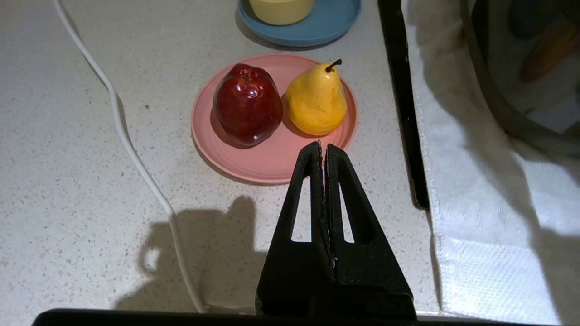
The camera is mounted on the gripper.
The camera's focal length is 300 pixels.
the yellow pear at (316, 99) to the red apple at (247, 104) straight line = 7.2 cm
distance from camera to the red apple at (247, 104) = 29.3 cm
real distance the surface at (475, 151) to the surface at (207, 188) = 31.4 cm
proximity winner the yellow pear at (316, 99) vs the surface at (76, 65) = the yellow pear at (316, 99)
